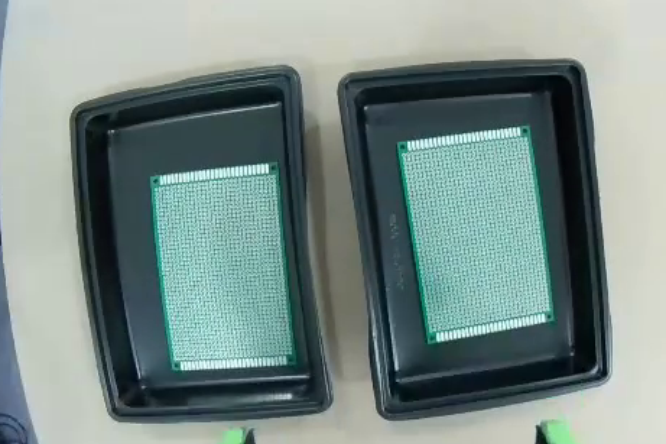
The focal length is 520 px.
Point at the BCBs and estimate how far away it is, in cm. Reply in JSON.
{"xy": [476, 232], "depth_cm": 30.2}
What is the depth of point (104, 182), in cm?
27.8
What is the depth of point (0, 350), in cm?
116.0
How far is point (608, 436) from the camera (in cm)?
32.5
